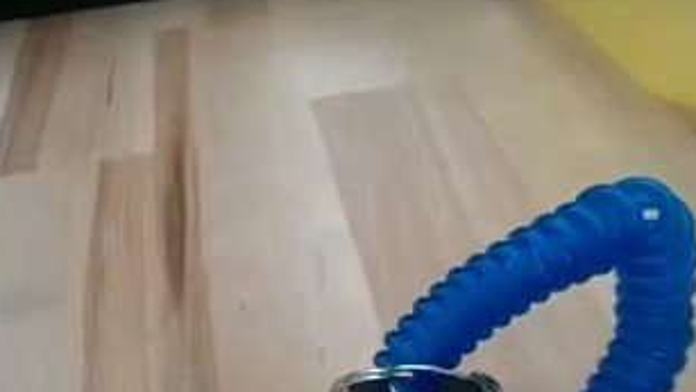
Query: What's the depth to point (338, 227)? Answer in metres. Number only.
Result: 0.167
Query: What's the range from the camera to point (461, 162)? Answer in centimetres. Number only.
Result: 18.4
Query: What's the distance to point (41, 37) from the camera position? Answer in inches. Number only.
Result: 9.8
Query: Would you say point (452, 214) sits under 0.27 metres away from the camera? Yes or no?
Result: yes
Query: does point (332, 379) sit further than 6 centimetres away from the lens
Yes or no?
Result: yes
